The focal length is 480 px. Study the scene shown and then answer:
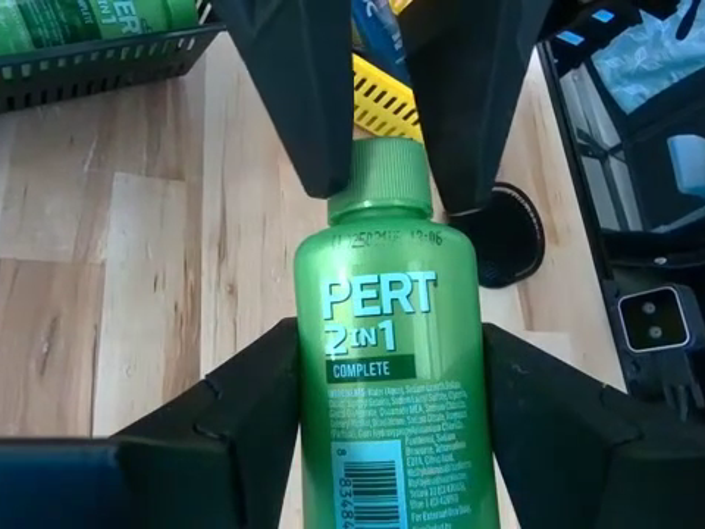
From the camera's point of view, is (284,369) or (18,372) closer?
(284,369)

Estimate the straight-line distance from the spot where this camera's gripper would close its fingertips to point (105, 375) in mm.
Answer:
153

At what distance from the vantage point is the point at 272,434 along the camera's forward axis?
7.7 cm

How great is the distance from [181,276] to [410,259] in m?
0.174

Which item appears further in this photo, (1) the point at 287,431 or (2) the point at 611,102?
(2) the point at 611,102

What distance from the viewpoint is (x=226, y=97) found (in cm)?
28.0

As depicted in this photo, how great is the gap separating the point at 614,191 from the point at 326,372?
89.77 inches

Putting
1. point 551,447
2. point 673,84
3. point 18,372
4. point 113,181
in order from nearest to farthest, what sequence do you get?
point 551,447 < point 18,372 < point 113,181 < point 673,84

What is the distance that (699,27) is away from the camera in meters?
1.828

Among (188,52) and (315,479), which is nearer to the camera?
(315,479)

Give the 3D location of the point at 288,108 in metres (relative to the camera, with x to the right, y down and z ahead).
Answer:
(-0.013, -0.031, 0.093)

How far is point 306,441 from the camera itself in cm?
9.2

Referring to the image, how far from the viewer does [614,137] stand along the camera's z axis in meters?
2.176

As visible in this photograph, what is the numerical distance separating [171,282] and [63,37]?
0.114 m

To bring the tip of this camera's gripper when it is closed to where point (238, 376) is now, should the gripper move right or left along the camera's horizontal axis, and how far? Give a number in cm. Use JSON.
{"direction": "left", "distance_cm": 2.7}

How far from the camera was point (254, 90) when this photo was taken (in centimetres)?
29.1

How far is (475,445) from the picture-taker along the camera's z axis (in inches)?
3.39

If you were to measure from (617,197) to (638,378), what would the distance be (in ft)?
6.366

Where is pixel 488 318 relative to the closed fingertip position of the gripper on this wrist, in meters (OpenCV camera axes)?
(0.082, 0.016, 0.211)

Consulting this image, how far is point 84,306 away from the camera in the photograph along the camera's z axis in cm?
21.0

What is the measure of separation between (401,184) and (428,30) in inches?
2.08

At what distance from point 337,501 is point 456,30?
0.108 metres

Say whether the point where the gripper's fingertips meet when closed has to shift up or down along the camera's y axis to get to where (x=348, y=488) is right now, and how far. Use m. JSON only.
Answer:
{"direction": "down", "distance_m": 0.020}

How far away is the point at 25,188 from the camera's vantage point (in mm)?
214

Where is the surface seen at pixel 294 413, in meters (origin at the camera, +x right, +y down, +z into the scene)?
(-0.011, 0.029, 0.091)

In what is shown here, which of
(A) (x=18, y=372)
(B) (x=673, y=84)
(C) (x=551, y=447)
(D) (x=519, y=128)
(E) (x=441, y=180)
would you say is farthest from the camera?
(B) (x=673, y=84)

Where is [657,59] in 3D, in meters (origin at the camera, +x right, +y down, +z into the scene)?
(1.249, -0.840, 1.960)
